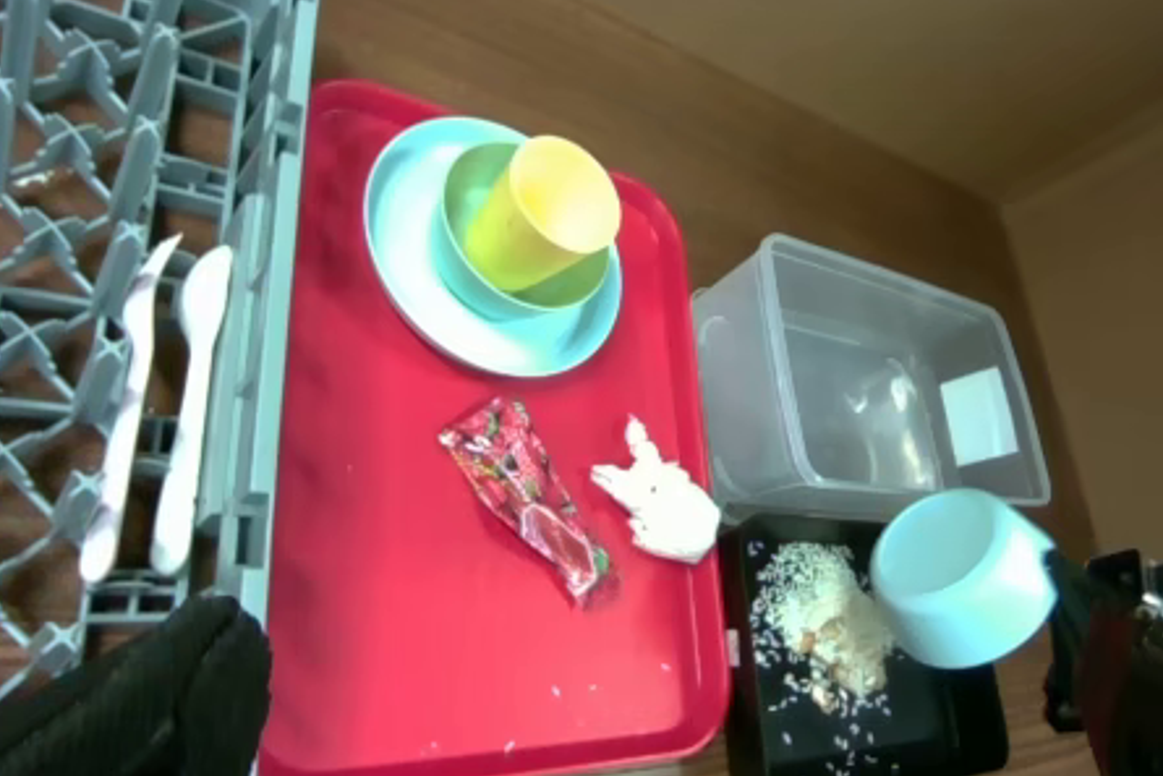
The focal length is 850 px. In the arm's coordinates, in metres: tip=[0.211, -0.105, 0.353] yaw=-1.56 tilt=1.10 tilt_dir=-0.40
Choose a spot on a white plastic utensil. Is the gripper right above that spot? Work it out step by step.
White plastic utensil: pixel (205, 296)
Spot straight below the gripper: (129, 750)
Offset right in the image ≈ -0.027 m (measured in the arm's xy plane; from this camera angle, the point appears right of the landing spot)
Offset up in the image ≈ 0.190 m
Image right, in the arm's axes = (cos(yaw), sin(yaw)) = (cos(-1.56), sin(-1.56)) = (0.011, -1.000)
Image up, in the arm's axes = (-sin(yaw), cos(yaw)) = (1.000, 0.011)
Move = offset right × image right + offset up × image up = -0.027 × (0.011, -1.000) + 0.190 × (1.000, 0.011) = (0.190, 0.029) m
Target = tip + move = (0.211, -0.105) + (0.190, 0.029) = (0.401, -0.076) m
Length of the move = √(0.190² + 0.029²) = 0.192 m
Lined up (within 0.02 m)? 0.192 ≥ 0.02, so no
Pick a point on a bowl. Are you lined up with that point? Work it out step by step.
Bowl: pixel (563, 291)
Spot straight below the gripper: (129, 750)
Offset right in the image ≈ 0.160 m
Offset up in the image ≈ 0.264 m
Image right, in the arm's axes = (cos(yaw), sin(yaw)) = (cos(-1.56), sin(-1.56)) = (0.011, -1.000)
Image up, in the arm's axes = (-sin(yaw), cos(yaw)) = (1.000, 0.011)
Move = offset right × image right + offset up × image up = 0.160 × (0.011, -1.000) + 0.264 × (1.000, 0.011) = (0.266, -0.157) m
Target = tip + move = (0.211, -0.105) + (0.266, -0.157) = (0.477, -0.262) m
Length of the move = √(0.266² + (-0.157)²) = 0.309 m
Lined up (within 0.02 m)? 0.309 ≥ 0.02, so no
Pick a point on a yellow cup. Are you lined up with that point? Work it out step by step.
Yellow cup: pixel (547, 220)
Spot straight below the gripper: (129, 750)
Offset right in the image ≈ 0.122 m
Offset up in the image ≈ 0.275 m
Image right, in the arm's axes = (cos(yaw), sin(yaw)) = (cos(-1.56), sin(-1.56)) = (0.011, -1.000)
Image up, in the arm's axes = (-sin(yaw), cos(yaw)) = (1.000, 0.011)
Move = offset right × image right + offset up × image up = 0.122 × (0.011, -1.000) + 0.275 × (1.000, 0.011) = (0.276, -0.119) m
Target = tip + move = (0.211, -0.105) + (0.276, -0.119) = (0.487, -0.224) m
Length of the move = √(0.276² + (-0.119)²) = 0.301 m
Lined up (within 0.02 m)? 0.301 ≥ 0.02, so no
